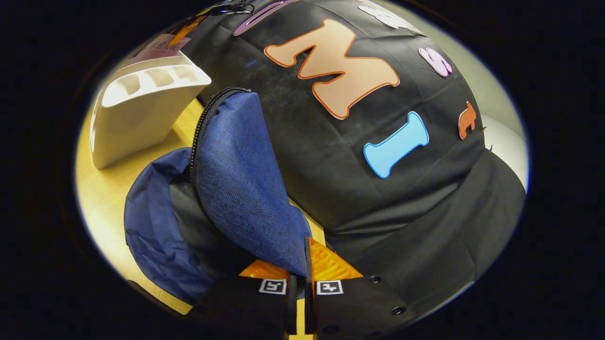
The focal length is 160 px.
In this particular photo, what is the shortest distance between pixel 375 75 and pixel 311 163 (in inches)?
16.88

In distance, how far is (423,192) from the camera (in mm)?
579

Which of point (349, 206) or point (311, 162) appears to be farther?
point (349, 206)

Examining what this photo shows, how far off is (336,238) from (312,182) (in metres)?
0.381

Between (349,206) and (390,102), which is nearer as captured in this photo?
(390,102)

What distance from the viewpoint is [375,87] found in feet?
1.257

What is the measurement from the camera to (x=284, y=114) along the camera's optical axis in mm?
467

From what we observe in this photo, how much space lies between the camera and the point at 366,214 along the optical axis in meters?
0.632

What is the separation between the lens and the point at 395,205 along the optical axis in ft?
2.002

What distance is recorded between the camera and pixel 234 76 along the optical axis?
0.403 meters

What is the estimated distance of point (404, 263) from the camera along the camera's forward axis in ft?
1.662

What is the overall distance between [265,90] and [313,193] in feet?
1.533

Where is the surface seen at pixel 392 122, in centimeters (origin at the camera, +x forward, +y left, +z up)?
(44.7, -31.6, 21.1)

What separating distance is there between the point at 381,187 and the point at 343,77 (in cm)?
49.1

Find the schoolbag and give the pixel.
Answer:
(155,240)

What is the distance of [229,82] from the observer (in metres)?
0.417

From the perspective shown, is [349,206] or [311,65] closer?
[311,65]

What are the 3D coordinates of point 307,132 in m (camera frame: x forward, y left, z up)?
(0.490, -0.016, 0.159)
